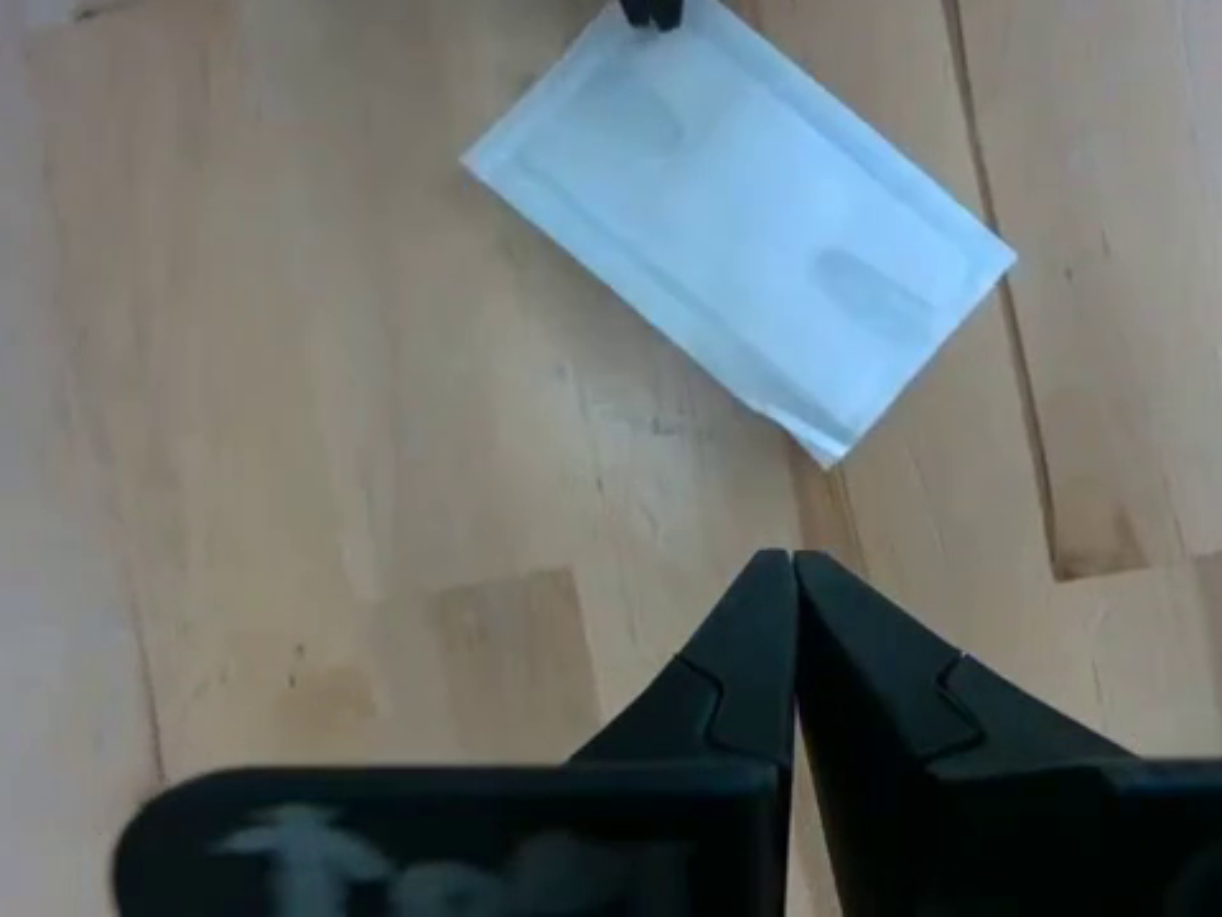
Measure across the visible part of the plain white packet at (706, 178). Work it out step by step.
Physical span ≈ 8.8 cm
Endpoints: (564, 58), (923, 363)
Apparent span = sqrt((923 - 564)^2 + (363 - 58)^2) = 471 px
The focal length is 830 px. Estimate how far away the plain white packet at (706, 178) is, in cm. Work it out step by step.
Depth = focal length * physical span / apparent span = 830 * 8.8 / 471 = 15.5 cm
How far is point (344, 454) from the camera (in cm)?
15.9
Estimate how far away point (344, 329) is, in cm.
15.8
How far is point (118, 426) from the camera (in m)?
0.161
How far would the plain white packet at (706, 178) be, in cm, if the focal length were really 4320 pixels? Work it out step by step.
Depth = focal length * physical span / apparent span = 4320 * 8.8 / 471 = 80.7 cm
